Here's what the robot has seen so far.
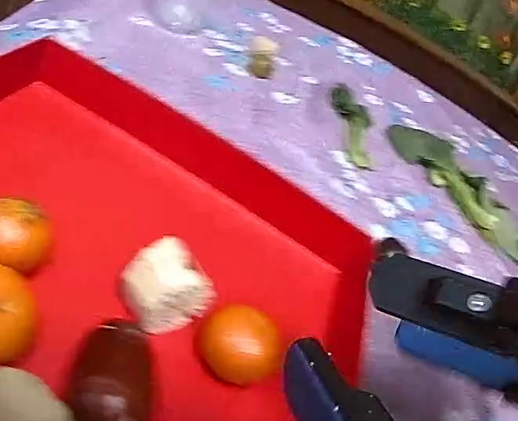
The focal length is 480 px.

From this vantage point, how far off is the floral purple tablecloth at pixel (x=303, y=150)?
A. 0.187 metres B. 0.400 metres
B
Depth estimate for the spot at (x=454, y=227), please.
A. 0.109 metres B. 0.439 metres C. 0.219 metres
B
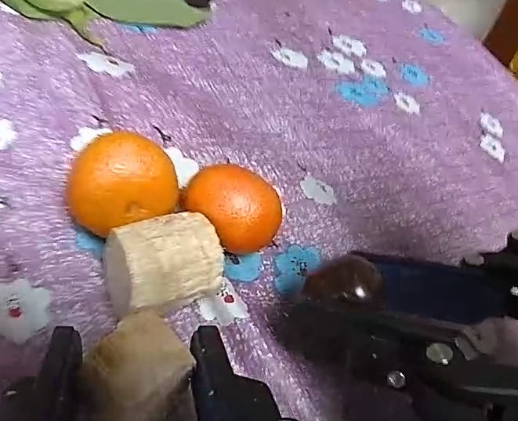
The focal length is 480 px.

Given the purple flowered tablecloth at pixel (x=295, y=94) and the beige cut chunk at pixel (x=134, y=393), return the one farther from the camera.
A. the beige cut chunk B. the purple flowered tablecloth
B
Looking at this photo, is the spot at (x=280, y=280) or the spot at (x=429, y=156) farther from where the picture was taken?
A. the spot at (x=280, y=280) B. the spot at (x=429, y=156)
B
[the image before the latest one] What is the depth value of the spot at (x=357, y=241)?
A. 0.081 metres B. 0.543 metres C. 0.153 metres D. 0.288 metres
D
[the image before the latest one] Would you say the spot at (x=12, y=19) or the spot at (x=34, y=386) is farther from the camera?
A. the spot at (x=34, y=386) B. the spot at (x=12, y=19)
B
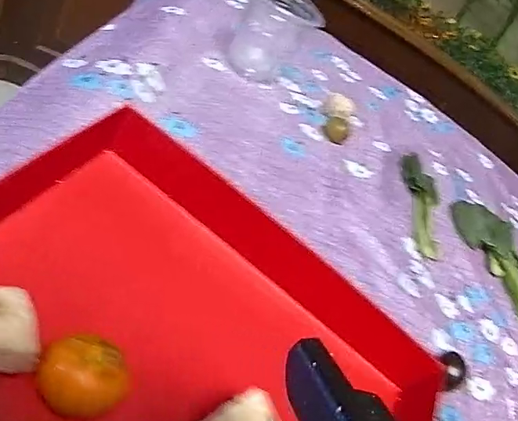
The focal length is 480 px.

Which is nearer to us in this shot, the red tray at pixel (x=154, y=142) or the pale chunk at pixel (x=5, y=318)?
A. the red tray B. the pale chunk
B
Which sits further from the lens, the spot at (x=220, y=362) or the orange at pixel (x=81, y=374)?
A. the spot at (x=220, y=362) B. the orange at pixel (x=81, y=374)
A
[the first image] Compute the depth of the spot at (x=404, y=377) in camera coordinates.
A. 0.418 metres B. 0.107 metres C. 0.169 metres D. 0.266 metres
D
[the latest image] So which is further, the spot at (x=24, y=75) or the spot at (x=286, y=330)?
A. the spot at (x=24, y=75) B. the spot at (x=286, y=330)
A
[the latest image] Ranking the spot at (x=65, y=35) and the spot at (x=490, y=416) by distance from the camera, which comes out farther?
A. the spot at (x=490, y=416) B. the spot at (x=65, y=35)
B
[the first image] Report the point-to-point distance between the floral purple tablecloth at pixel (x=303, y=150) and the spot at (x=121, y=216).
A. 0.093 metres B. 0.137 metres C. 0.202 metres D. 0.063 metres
C
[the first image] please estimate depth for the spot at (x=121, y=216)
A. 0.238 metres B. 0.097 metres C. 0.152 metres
A
